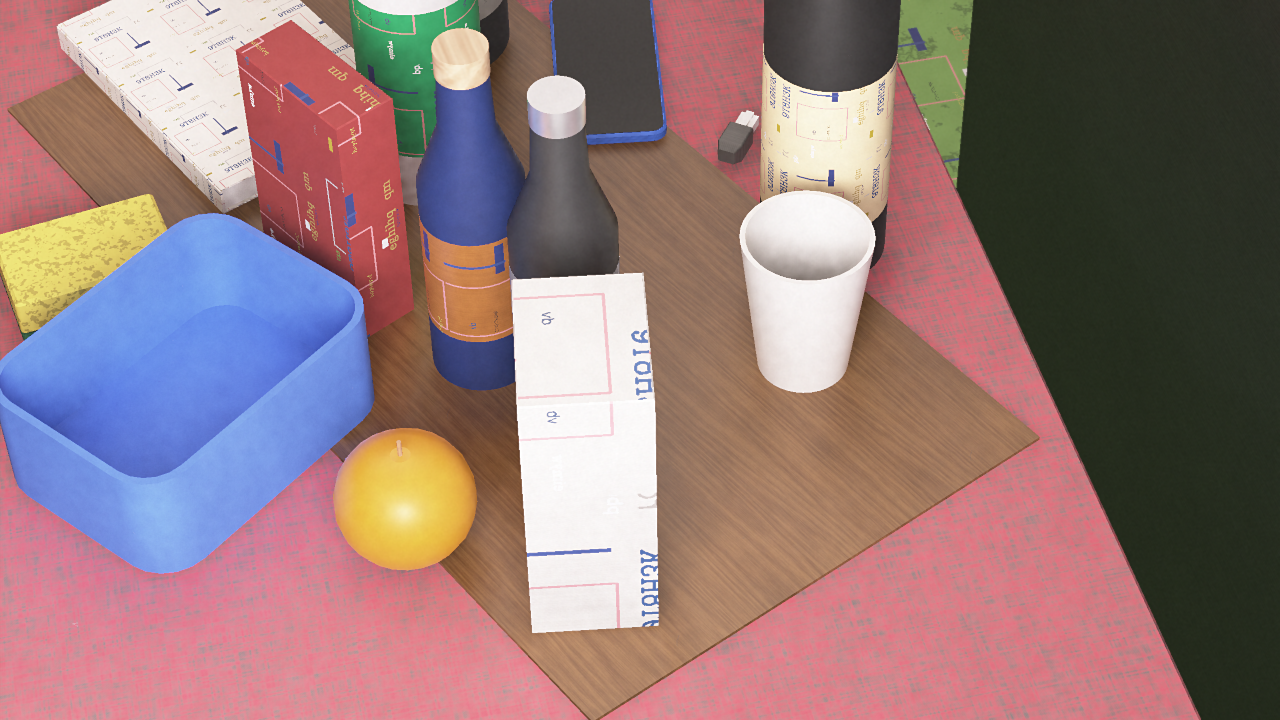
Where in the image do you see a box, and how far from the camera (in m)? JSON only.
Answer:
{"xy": [328, 166], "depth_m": 1.552}

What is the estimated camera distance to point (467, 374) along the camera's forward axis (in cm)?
160.3

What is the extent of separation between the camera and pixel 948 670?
1470 millimetres

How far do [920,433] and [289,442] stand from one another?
35.4 centimetres

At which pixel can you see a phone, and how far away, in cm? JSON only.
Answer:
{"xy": [611, 66], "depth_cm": 179.5}

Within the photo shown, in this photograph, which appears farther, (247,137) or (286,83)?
(247,137)

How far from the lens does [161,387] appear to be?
1.61 m

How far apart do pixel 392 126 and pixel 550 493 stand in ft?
0.85

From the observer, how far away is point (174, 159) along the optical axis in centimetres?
174.6

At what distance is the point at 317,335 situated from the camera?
1.62 meters

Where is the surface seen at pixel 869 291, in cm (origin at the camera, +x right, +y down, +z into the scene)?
(13.6, -4.1, 166.6)

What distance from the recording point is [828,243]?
5.233 feet

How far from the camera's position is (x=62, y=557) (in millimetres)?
1533

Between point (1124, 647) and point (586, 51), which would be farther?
point (586, 51)

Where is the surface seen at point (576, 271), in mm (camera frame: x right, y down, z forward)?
(-34, -47, 1489)

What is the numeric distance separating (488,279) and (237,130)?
273 millimetres

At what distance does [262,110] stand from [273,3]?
262 millimetres

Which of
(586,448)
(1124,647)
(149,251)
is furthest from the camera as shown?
(149,251)

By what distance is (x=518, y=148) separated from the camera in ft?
5.76
